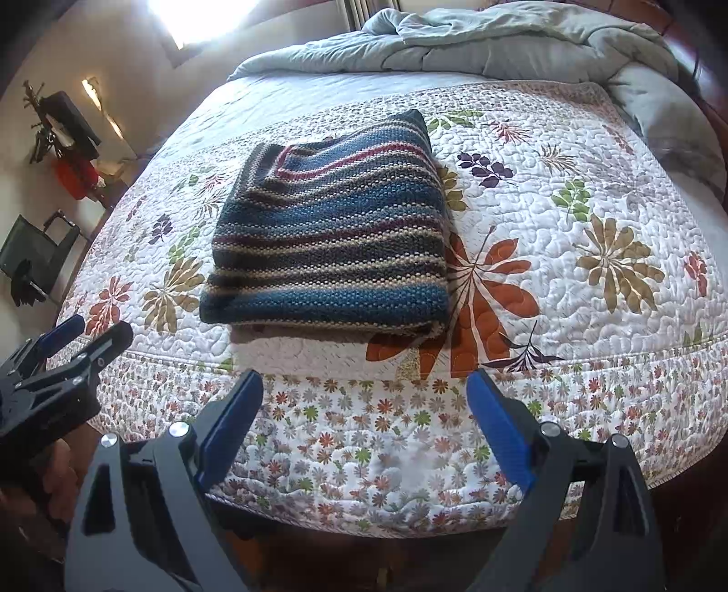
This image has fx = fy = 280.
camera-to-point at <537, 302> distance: 23 centimeters
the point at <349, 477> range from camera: 20 centimeters
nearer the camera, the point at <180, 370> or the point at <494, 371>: The point at <494, 371>
